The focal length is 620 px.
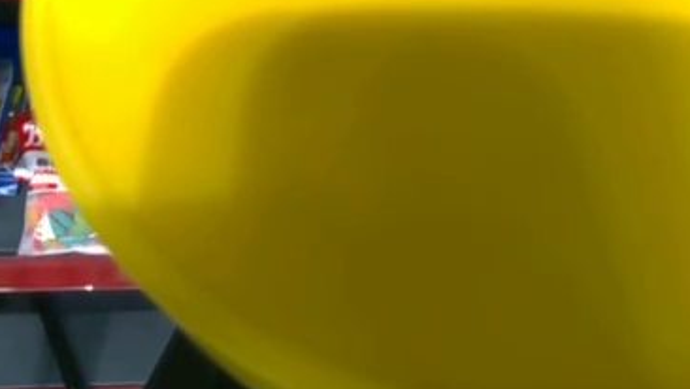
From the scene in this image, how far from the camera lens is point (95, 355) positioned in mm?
958

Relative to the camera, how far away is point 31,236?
0.628 meters

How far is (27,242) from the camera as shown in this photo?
0.626 metres

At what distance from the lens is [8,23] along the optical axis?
2.338 feet

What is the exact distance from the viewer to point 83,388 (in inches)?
36.76
